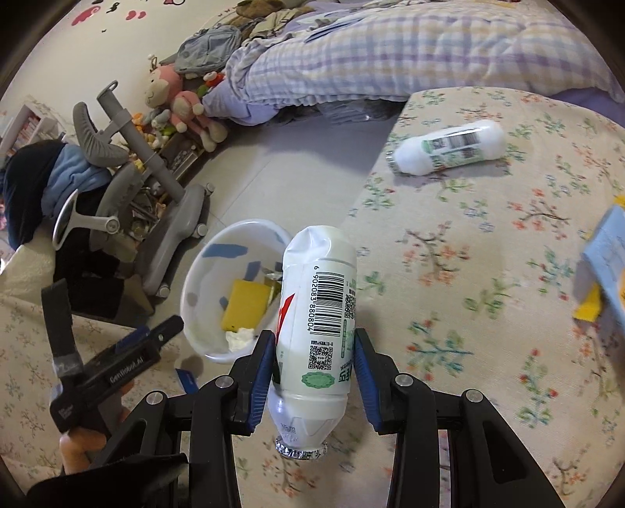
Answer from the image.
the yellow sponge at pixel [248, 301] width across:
0.058 m.
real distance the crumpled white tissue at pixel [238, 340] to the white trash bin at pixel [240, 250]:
0.135 m.
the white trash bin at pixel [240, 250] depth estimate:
0.356 m.
